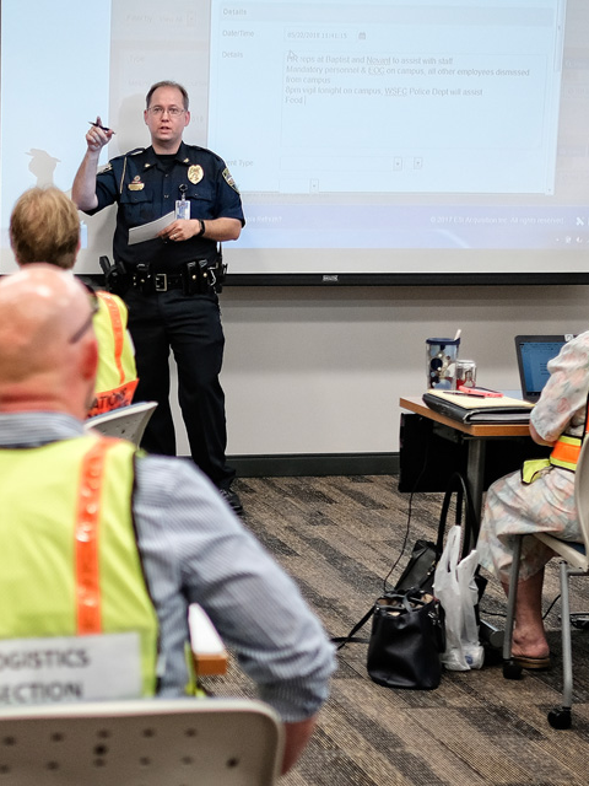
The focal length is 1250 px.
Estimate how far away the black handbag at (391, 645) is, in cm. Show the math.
Edges: (332, 640), (444, 639)
True size ~ 32.5 cm
Apparent size = sqrt((444 - 332)**2 + (640 - 639)**2) = 112 px
Depth = focal length * true size / apparent size = 1250 * 32.5 / 112 = 362.7 cm
